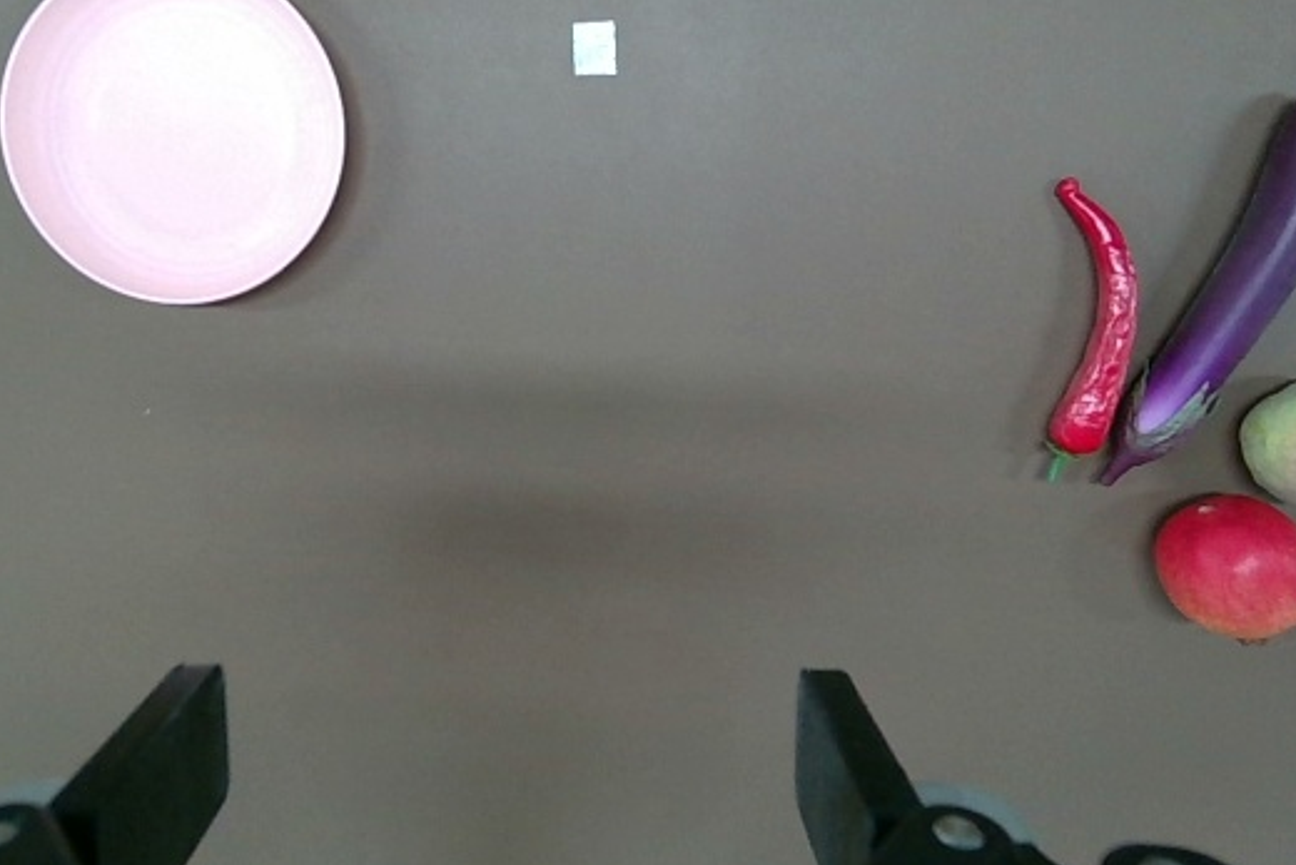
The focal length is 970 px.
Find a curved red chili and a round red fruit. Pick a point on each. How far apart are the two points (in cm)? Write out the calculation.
Curved red chili: at (1112, 327), depth ≈ 54.6 cm
Round red fruit: at (1239, 567), depth ≈ 52.8 cm
Offset in the image plane ≈ 14.5 cm
Depth offset = 54.6 - 52.8 = 1.8 cm
Straight-line distance = √(offset in the image plane² + depth offset²) = √(14.5² + 1.8²) = 14.6 cm
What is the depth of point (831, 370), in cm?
57.9
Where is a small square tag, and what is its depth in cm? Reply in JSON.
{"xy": [594, 48], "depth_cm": 55.7}
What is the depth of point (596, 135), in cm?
56.4
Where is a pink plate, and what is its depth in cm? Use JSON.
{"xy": [173, 128], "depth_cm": 56.7}
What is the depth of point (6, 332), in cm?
59.1
